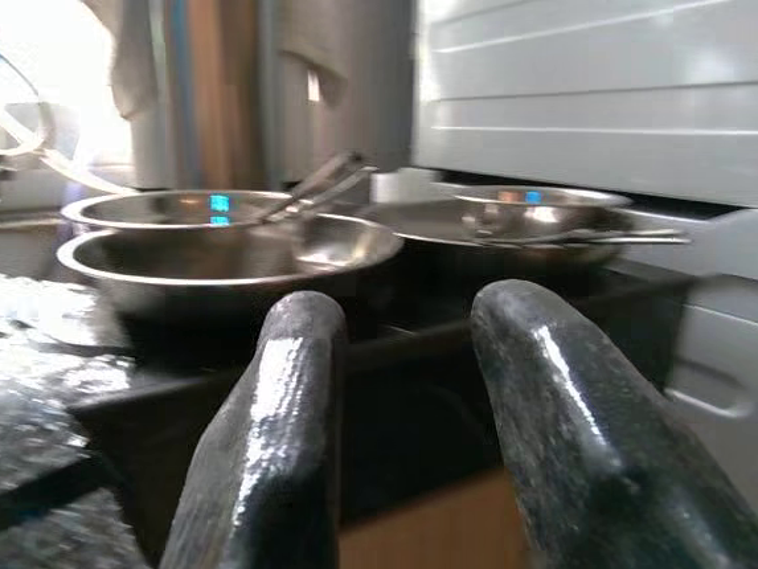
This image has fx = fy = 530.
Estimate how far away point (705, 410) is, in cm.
40.0
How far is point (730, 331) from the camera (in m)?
0.38
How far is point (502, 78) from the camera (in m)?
0.53
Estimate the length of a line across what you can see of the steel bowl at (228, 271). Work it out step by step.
Real span ≈ 13.6 cm
Edges: (94, 281), (389, 260)
Span in pixels = √((389 − 94)² + (281 − 260)²) = 296 px
